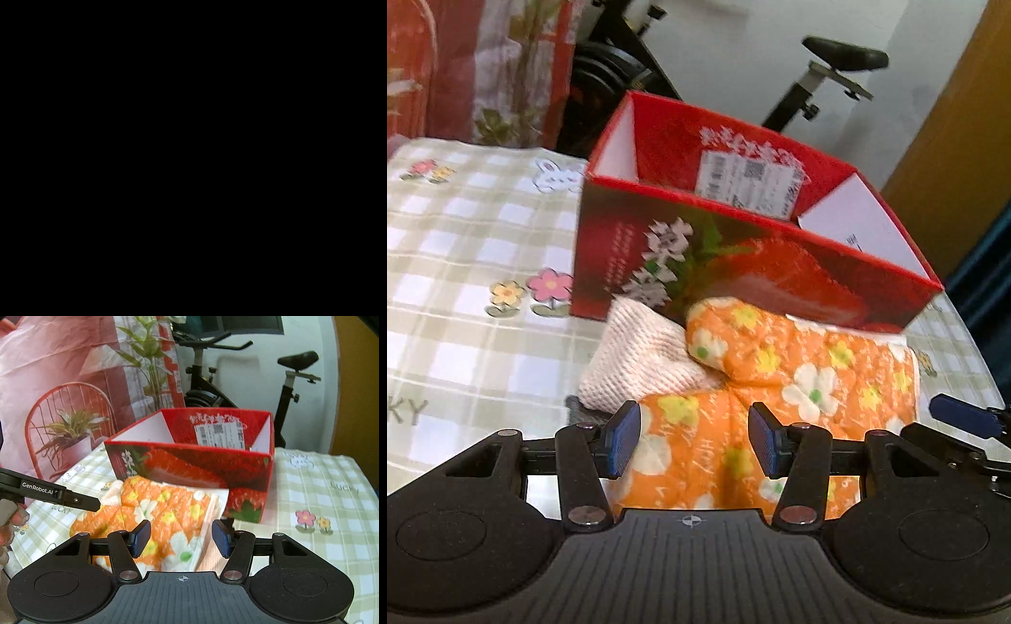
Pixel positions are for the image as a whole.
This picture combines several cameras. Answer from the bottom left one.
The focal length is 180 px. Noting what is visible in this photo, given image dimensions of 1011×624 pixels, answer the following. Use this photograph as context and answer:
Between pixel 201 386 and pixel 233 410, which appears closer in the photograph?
pixel 233 410

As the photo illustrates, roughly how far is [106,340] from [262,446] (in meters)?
0.777

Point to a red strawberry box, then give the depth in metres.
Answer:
[189,468], 0.263 metres

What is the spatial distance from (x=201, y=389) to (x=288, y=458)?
33.56 inches

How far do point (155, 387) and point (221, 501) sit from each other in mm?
868

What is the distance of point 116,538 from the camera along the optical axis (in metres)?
0.086

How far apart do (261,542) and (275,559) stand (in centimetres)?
2.3

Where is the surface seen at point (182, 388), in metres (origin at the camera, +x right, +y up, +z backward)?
(0.008, 0.652, -1.117)

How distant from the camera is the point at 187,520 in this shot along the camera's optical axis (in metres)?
0.188

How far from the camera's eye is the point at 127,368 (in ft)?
2.243

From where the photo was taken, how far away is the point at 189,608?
4.1cm

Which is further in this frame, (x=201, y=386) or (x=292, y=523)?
(x=201, y=386)

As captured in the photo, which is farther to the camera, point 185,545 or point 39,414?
point 39,414

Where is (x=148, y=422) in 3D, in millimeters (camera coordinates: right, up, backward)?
(-86, 154, -434)

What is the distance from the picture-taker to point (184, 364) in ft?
3.688

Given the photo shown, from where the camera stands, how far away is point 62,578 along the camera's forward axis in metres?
0.045

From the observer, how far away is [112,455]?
1.100ft

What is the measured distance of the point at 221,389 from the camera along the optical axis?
1.226 m
